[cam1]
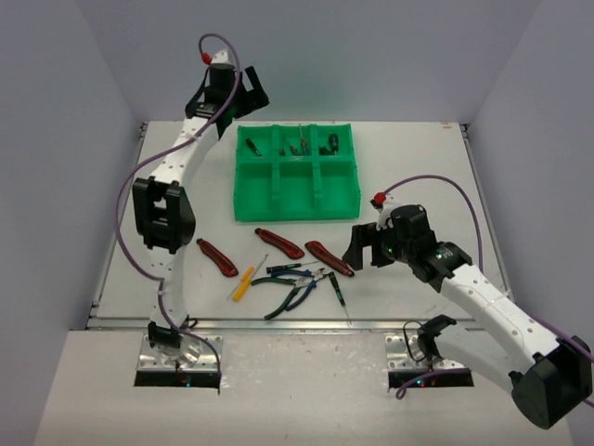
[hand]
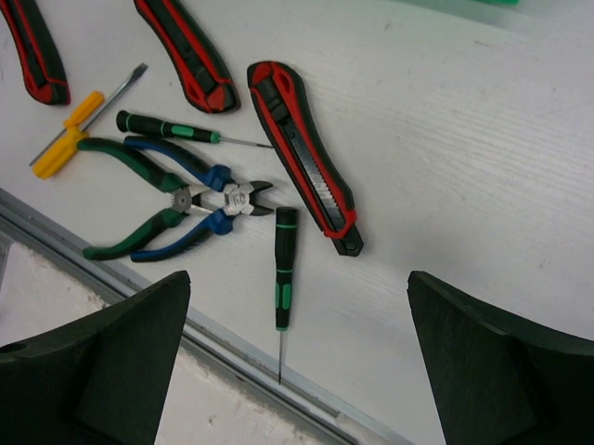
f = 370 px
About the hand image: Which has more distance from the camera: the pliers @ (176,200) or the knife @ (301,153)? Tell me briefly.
Looks like the pliers.

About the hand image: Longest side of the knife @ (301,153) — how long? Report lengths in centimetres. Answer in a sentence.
It's 15 centimeters long.

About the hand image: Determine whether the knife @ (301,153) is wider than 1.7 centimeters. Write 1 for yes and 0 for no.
1

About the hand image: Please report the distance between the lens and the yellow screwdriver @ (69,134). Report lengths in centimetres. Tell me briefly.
Estimated at 34 centimeters.

